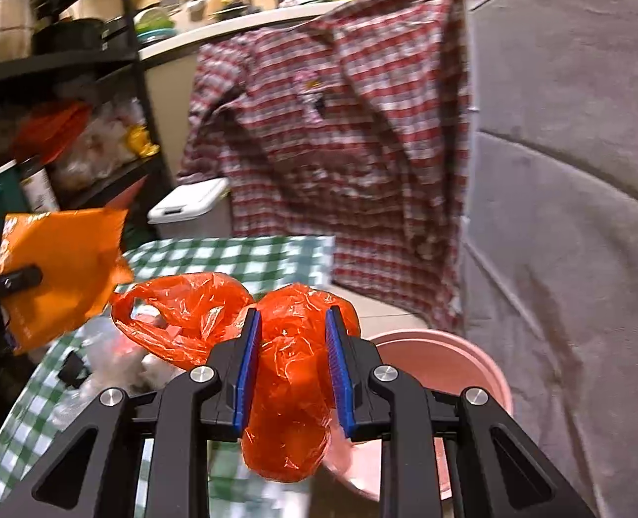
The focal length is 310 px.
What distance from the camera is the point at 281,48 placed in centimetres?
64.1

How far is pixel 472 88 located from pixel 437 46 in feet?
0.297

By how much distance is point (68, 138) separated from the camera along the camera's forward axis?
1.669 feet

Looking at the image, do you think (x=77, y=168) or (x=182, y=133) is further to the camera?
(x=182, y=133)

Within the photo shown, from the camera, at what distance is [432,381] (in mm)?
429

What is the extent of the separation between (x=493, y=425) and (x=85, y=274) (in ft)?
0.961

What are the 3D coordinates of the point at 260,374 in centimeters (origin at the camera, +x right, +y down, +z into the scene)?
(-2.2, 4.7, 11.4)

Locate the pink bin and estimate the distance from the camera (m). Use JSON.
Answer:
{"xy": [456, 354], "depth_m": 0.387}

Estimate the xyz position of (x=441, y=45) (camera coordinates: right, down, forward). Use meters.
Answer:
(0.213, -0.348, 0.382)

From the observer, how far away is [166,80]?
738 mm

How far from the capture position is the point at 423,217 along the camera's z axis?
0.585m

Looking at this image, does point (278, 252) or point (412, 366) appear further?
point (278, 252)

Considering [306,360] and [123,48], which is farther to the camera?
[123,48]

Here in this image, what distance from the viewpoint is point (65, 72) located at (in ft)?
1.496

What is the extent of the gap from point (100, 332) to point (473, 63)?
0.627 m

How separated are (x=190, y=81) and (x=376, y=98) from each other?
1.944 ft

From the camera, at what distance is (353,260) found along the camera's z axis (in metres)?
0.874

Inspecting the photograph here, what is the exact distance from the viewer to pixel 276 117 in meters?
0.751
